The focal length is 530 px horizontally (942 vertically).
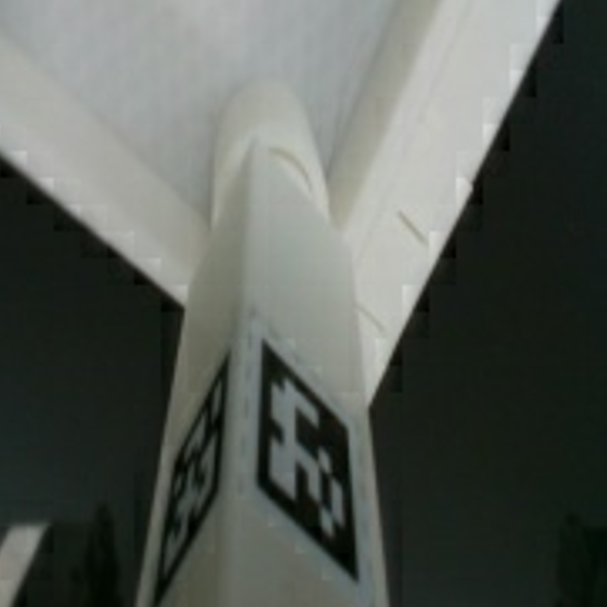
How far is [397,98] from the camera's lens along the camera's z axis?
0.145 metres

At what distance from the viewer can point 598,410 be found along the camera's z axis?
22.4cm

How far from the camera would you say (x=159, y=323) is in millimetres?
183

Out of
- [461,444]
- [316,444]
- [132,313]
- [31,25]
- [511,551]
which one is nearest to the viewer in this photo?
[316,444]

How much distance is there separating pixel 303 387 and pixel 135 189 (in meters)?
0.080

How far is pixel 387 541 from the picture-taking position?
9.00 inches

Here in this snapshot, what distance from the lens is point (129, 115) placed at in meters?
0.159

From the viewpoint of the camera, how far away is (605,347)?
21.5 cm

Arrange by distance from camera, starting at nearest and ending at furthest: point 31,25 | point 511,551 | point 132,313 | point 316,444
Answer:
point 316,444 → point 31,25 → point 132,313 → point 511,551

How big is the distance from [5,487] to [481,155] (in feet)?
0.576

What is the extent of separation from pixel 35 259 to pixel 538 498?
206 mm

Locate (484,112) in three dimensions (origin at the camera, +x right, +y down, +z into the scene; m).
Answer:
(0.050, -0.030, 0.147)

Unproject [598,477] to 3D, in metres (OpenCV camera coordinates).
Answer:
(0.130, 0.043, 0.236)

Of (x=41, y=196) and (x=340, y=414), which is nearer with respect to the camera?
(x=340, y=414)

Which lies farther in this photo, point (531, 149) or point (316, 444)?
point (531, 149)

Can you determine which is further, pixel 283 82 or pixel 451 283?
pixel 451 283

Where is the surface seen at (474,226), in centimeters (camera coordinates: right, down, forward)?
(6.1, -1.6, 19.0)

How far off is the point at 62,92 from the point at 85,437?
74mm

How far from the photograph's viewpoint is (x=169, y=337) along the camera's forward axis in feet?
0.609

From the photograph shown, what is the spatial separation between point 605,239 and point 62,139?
0.614ft

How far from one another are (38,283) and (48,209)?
1.6 centimetres

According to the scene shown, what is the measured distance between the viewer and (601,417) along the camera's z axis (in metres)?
0.226

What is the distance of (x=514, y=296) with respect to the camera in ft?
0.660
